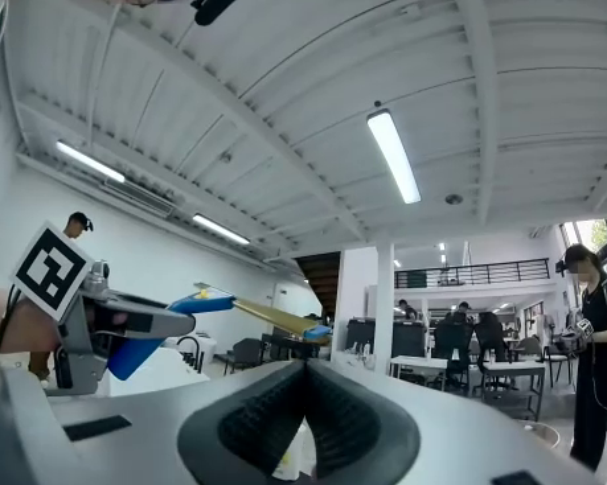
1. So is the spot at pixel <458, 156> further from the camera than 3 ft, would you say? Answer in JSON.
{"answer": true}
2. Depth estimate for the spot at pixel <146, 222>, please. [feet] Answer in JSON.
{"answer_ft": 12.0}
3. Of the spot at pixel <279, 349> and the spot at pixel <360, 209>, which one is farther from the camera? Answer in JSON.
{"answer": "spot at pixel <279, 349>"}
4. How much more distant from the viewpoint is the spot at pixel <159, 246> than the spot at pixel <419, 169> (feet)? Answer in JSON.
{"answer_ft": 5.2}
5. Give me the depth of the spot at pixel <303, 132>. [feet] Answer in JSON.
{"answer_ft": 6.8}
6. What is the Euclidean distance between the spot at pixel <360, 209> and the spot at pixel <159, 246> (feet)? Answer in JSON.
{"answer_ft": 13.5}
